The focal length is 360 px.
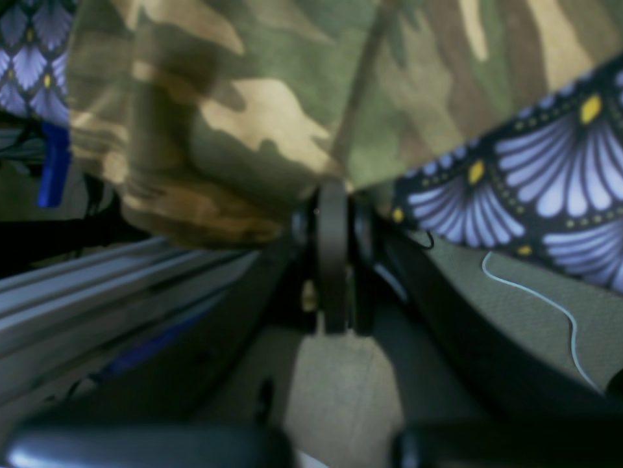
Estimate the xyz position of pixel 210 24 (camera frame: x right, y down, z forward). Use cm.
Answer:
(-3.0, -6.4, 11.1)

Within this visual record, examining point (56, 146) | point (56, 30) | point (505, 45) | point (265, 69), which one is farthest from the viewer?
point (56, 146)

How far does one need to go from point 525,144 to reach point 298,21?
0.07 metres

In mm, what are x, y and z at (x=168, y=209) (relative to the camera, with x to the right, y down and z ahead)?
(-54, -9, 143)

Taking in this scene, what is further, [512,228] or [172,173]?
[172,173]

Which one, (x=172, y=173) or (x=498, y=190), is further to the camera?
(x=172, y=173)

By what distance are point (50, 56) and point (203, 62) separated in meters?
0.09

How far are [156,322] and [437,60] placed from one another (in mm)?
255

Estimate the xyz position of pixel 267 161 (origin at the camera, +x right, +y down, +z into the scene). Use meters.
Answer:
(-0.014, -0.023, 0.116)

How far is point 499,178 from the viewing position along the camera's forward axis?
8.5cm

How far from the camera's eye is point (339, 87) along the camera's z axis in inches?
3.88

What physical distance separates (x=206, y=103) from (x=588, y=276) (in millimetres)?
125

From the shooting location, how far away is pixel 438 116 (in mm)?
87

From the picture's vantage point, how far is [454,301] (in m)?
0.07

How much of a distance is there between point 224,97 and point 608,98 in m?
0.10

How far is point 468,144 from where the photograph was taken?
87 millimetres

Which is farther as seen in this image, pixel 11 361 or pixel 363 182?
pixel 11 361

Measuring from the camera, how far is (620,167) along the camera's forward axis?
7.2cm

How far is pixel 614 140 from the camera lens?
0.07 metres

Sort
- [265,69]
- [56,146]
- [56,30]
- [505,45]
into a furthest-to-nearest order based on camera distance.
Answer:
[56,146]
[56,30]
[265,69]
[505,45]

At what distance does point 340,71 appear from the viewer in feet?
0.32

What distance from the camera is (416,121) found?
90 mm

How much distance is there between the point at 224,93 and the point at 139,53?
0.100 ft
